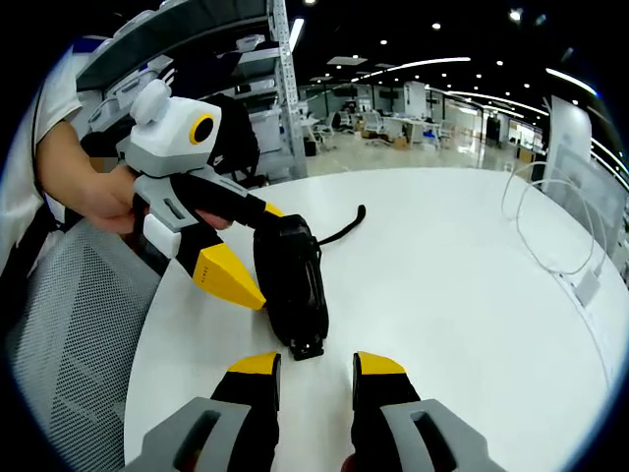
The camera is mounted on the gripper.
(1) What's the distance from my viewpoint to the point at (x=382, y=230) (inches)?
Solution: About 10.9 inches.
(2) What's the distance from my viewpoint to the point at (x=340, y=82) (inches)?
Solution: About 159.9 inches.
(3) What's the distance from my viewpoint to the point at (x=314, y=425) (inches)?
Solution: About 4.2 inches.
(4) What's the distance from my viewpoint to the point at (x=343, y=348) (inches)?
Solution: About 6.1 inches.
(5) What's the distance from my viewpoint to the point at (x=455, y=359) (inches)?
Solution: About 5.0 inches.
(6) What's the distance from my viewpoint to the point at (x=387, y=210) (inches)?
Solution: About 12.5 inches.
